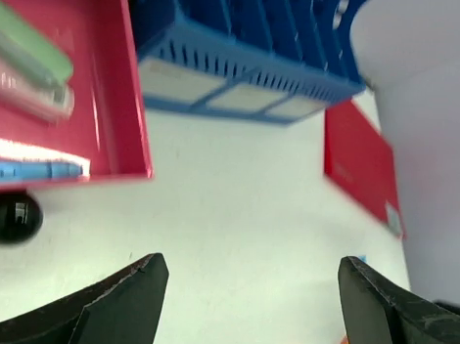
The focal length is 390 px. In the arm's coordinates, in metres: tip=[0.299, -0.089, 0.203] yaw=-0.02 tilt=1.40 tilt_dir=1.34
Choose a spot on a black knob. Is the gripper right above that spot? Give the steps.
Black knob: at (6, 217)
Spot straight below the gripper: (42, 316)
Error right in the image ≈ -0.058 m
Error up in the image ≈ 0.031 m
Image right, in the arm's axes = (cos(yaw), sin(yaw)) = (cos(-0.02), sin(-0.02)) = (1.000, -0.020)
Image up, in the arm's axes = (-sin(yaw), cos(yaw)) = (0.020, 1.000)
Move = error right × image right + error up × image up = -0.058 × (1.000, -0.020) + 0.031 × (0.020, 1.000) = (-0.057, 0.032) m
Goal = tip + move = (0.299, -0.089) + (-0.057, 0.032) = (0.242, -0.057) m
Distance to move = √((-0.057)² + 0.032²) = 0.065 m
Lined up (within 0.02 m)? 0.065 ≥ 0.02, so no
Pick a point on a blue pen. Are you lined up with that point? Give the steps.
Blue pen: at (18, 168)
Spot straight below the gripper: (42, 316)
Error right in the image ≈ -0.059 m
Error up in the image ≈ 0.057 m
Image right, in the arm's axes = (cos(yaw), sin(yaw)) = (cos(-0.02), sin(-0.02)) = (1.000, -0.020)
Image up, in the arm's axes = (-sin(yaw), cos(yaw)) = (0.020, 1.000)
Move = error right × image right + error up × image up = -0.059 × (1.000, -0.020) + 0.057 × (0.020, 1.000) = (-0.058, 0.058) m
Goal = tip + move = (0.299, -0.089) + (-0.058, 0.058) = (0.241, -0.031) m
Distance to move = √((-0.058)² + 0.058²) = 0.082 m
Lined up (within 0.02 m)? 0.082 ≥ 0.02, so no
